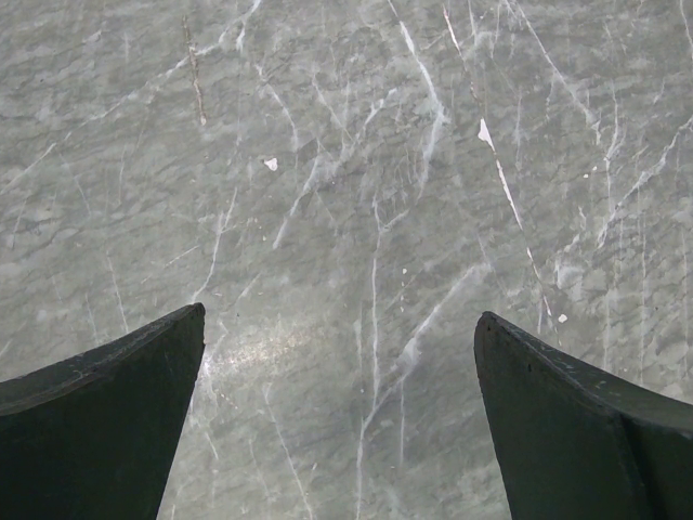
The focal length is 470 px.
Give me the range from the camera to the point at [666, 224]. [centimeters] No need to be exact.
Approx. 37 cm.

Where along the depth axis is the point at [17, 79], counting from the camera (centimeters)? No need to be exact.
Approx. 39 cm.

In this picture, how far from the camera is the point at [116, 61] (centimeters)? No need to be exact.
Approx. 39 cm.

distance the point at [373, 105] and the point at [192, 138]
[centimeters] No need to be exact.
Approx. 15 cm.

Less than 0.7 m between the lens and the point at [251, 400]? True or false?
True.

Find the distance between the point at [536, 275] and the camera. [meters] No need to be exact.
Approx. 0.36 m.

